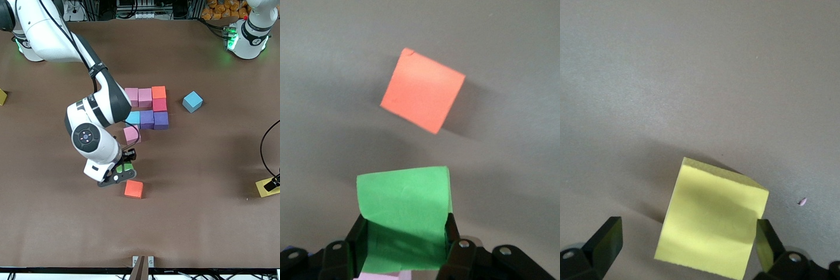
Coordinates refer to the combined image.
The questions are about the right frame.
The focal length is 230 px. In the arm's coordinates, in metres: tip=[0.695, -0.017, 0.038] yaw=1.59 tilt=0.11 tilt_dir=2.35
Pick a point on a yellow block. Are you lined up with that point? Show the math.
Yellow block: at (713, 227)
Going straight down, the gripper lands at: (689, 230)
Offset right in the picture ~ 0.015 m
Offset up in the picture ~ 0.009 m
Picture right, in the arm's axes = (cos(yaw), sin(yaw)) = (cos(1.59), sin(1.59)) = (-0.019, 1.000)
Picture up, in the arm's axes = (-sin(yaw), cos(yaw)) = (-1.000, -0.019)
Move = offset right * picture right + offset up * picture up = 0.015 * (-0.019, 1.000) + 0.009 * (-1.000, -0.019) = (-0.009, 0.015) m
Goal = tip + move = (0.695, -0.017) + (-0.009, 0.015) = (0.686, -0.002) m
Length of the move = sqrt((-0.009)**2 + 0.015**2) = 0.017 m
Lined up (within 0.02 m)? 0.017 < 0.02, so yes
